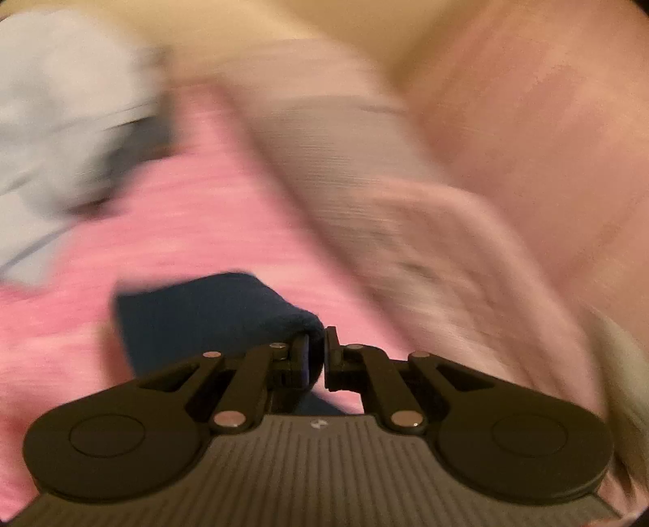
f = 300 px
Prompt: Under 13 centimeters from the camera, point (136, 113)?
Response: no

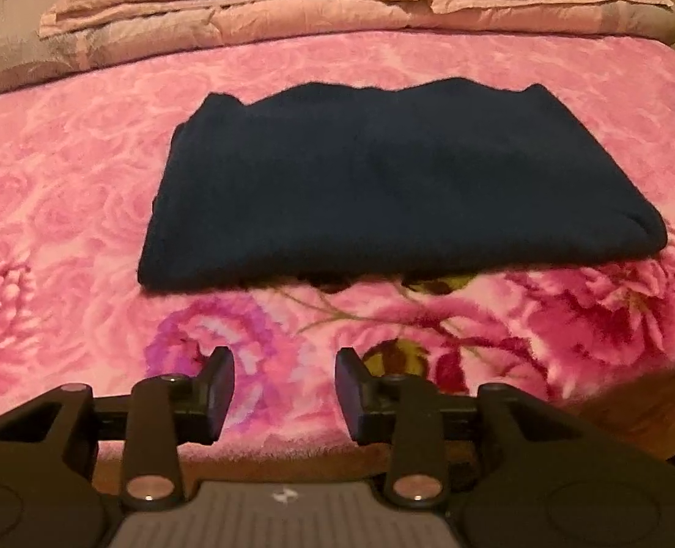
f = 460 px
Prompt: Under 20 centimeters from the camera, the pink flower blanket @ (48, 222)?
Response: no

